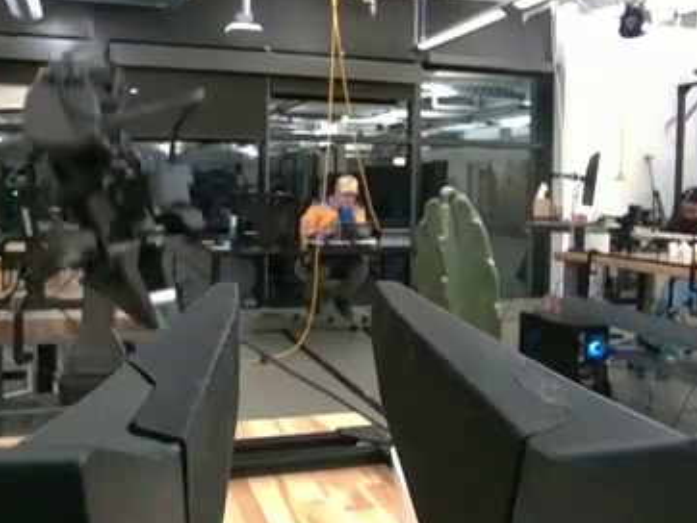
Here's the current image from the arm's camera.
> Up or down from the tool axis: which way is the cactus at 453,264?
It's down.
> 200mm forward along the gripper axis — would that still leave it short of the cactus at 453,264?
Yes
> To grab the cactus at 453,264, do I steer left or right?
Going by the photo, right.
